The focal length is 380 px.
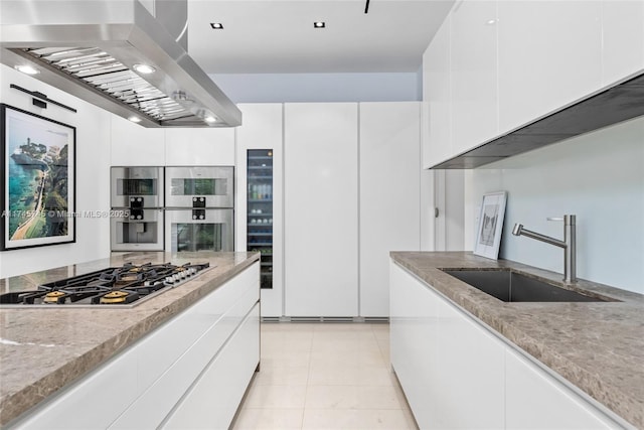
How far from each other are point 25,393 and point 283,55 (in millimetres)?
3883

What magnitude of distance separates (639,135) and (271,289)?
3.24 metres

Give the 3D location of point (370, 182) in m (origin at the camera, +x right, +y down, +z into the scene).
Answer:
(0.50, -0.33, 3.86)

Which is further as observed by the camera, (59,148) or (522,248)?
(59,148)

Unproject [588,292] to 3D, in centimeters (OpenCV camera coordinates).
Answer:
(91, 26, 129)

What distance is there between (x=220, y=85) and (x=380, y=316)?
328 cm

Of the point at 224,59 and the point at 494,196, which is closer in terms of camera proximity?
the point at 494,196

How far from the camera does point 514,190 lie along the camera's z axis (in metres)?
2.10

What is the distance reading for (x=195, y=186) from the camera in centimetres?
389

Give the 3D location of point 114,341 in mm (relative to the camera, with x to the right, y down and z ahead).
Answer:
(-471, 288, 857)

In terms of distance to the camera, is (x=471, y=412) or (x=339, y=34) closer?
(x=471, y=412)

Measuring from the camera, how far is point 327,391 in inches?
94.0

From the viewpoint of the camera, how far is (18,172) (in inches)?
112

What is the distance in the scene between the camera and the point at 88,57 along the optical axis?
4.22 ft

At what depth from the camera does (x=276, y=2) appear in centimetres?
296

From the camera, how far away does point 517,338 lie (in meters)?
0.86

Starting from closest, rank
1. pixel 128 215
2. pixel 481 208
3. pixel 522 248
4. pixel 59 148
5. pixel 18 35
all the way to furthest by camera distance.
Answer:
pixel 18 35, pixel 522 248, pixel 481 208, pixel 59 148, pixel 128 215

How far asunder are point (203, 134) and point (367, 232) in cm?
195

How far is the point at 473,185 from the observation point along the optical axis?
2.67m

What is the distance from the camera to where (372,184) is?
3859 millimetres

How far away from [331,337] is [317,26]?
2.77 m

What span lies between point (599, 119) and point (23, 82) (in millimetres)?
3727

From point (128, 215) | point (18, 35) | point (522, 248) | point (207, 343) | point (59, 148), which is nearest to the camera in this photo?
point (18, 35)
